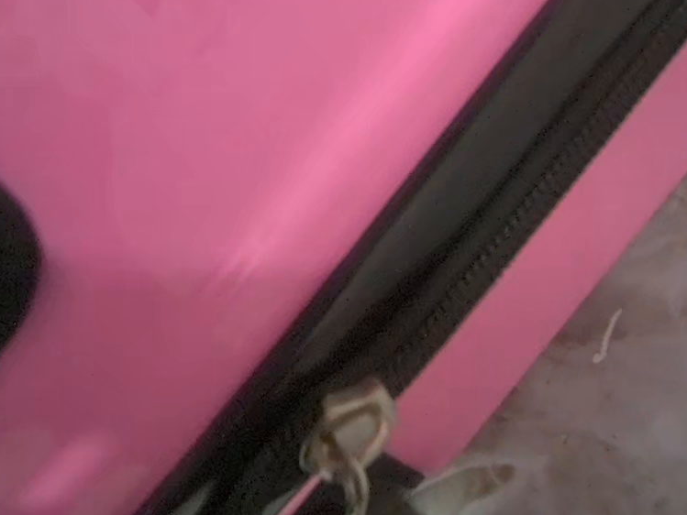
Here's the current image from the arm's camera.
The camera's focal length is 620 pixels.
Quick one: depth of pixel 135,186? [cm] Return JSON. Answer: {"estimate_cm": 6.4}
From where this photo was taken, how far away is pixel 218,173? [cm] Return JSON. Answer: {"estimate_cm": 6.7}
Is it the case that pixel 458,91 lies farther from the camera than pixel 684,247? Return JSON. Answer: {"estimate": false}
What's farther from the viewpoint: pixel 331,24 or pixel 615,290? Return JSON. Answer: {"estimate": "pixel 615,290"}
